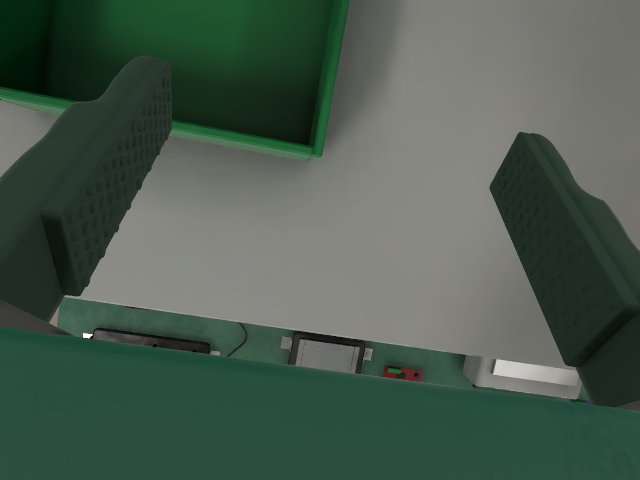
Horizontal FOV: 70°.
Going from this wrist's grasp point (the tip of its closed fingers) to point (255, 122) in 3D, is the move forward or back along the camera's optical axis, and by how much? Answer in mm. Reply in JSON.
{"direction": "forward", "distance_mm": 91}

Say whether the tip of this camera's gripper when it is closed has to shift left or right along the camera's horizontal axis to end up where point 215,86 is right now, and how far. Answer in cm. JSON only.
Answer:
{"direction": "left", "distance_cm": 6.0}

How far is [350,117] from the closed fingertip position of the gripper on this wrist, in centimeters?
10.4

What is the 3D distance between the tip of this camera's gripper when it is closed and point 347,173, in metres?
0.102

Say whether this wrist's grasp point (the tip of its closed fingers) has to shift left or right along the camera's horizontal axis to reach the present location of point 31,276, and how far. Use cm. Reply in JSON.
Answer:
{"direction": "left", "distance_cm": 5.6}

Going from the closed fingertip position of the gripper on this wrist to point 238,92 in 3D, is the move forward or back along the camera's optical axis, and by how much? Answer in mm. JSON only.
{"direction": "forward", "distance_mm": 88}

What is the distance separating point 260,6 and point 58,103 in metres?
0.106

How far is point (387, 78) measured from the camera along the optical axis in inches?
9.44

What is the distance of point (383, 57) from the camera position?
9.38 inches

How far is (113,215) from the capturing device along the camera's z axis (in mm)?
101

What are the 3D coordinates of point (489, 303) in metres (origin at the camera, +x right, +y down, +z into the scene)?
(0.097, 0.036, 0.261)

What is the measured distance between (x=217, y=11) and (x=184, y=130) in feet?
0.254

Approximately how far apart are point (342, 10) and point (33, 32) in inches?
5.53

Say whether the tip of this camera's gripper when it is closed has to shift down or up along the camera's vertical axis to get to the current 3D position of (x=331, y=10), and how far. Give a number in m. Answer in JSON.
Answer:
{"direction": "up", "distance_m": 0.081}

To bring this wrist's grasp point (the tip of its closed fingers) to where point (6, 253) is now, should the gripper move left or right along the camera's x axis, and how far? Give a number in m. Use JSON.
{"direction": "left", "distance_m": 0.055}

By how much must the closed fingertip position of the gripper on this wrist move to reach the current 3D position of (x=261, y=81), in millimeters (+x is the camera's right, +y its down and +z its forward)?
(-37, -46, 88)

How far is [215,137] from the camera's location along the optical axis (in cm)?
18.8

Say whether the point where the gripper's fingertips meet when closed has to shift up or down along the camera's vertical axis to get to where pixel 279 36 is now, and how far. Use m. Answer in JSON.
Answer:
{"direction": "up", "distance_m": 0.068}

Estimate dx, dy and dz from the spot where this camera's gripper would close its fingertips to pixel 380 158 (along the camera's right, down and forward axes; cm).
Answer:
(2.5, -1.0, 10.3)

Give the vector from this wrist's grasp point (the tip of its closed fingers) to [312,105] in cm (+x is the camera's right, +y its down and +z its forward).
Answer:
(-1.1, -3.5, 9.2)
